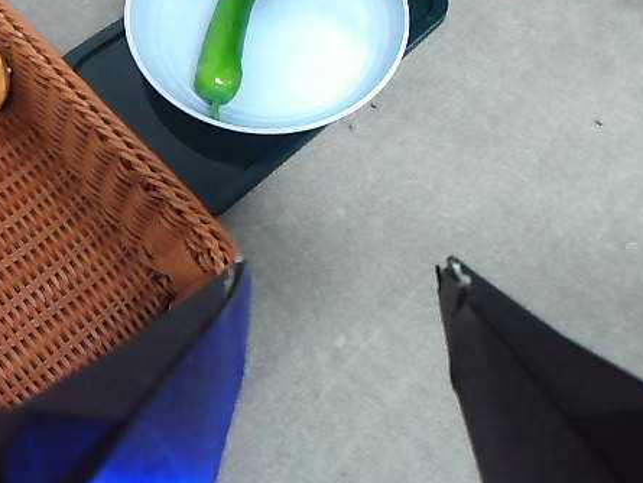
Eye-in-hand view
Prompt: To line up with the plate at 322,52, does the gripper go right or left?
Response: left

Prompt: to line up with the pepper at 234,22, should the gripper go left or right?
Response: left

